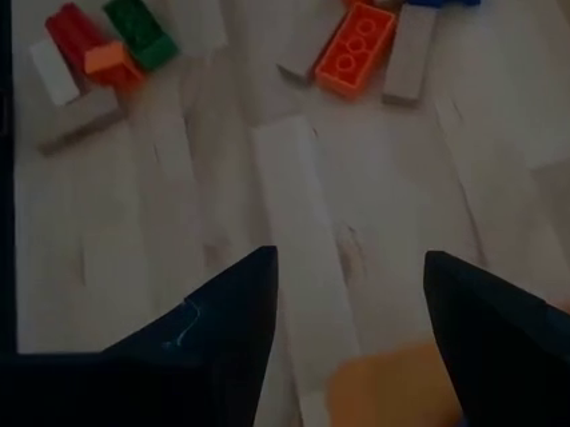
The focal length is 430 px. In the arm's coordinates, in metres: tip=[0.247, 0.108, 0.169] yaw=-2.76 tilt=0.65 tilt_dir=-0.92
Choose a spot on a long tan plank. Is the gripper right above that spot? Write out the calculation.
Long tan plank: pixel (310, 235)
Going straight down, the gripper lands at: (385, 289)
Error right in the picture ~ -0.050 m
Error up in the picture ~ 0.036 m
Picture right, in the arm's axes = (cos(yaw), sin(yaw)) = (cos(-2.76), sin(-2.76)) = (-0.928, -0.372)
Picture up, in the arm's axes = (-sin(yaw), cos(yaw)) = (0.372, -0.928)
Move = error right * picture right + error up * picture up = -0.050 * (-0.928, -0.372) + 0.036 * (0.372, -0.928) = (0.060, -0.015) m
Goal = tip + move = (0.247, 0.108) + (0.060, -0.015) = (0.307, 0.093) m
Length of the move = sqrt(0.060**2 + (-0.015)**2) = 0.062 m
Lined up (within 0.02 m)? 0.062 >= 0.02, so no
